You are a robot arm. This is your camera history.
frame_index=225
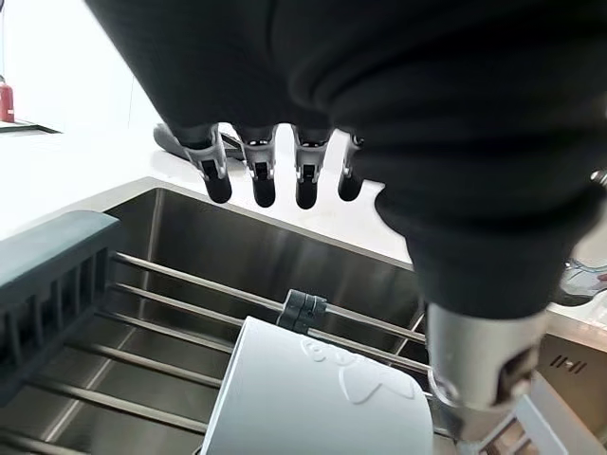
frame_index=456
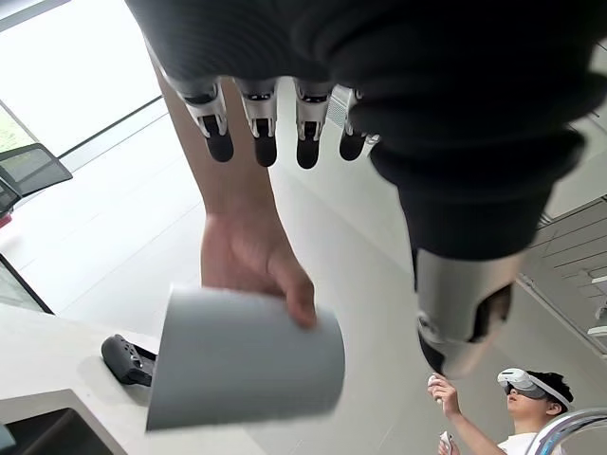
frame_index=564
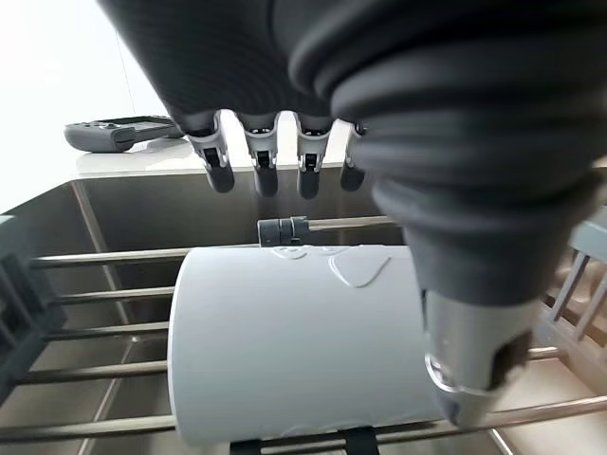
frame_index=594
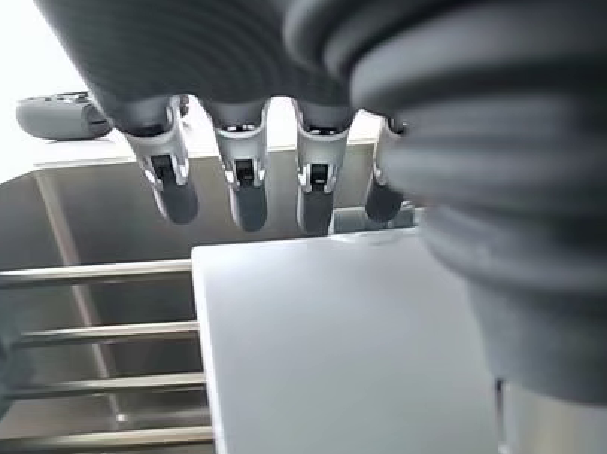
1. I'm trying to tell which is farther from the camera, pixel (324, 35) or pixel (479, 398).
Pixel (479, 398).
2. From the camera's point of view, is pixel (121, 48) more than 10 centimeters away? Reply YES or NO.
NO.
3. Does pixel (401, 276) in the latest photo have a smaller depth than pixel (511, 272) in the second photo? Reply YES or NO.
NO.
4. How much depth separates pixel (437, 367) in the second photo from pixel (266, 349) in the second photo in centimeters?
Roughly 10.2 centimeters.
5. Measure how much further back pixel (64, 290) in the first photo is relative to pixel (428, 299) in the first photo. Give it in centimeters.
Roughly 9.9 centimeters.
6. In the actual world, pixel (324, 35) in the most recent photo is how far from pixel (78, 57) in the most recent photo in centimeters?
Roughly 4.7 centimeters.
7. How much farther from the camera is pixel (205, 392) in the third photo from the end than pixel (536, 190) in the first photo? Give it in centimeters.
14.0 centimeters.
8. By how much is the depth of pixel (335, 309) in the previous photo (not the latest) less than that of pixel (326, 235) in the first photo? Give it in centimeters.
29.9 centimeters.
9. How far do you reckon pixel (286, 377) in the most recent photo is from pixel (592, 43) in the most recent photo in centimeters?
Roughly 9.7 centimeters.
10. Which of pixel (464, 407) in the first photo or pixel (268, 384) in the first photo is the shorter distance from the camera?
Pixel (464, 407) in the first photo.
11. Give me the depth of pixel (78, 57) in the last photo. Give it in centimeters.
Roughly 8.8 centimeters.
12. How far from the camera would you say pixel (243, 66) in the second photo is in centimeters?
Roughly 7.5 centimeters.
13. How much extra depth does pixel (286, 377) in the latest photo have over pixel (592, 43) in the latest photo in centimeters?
Roughly 7.2 centimeters.
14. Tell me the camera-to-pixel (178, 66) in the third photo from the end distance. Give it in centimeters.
Roughly 8.0 centimeters.
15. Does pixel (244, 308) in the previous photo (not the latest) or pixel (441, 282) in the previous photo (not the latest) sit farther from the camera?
Pixel (244, 308) in the previous photo (not the latest).
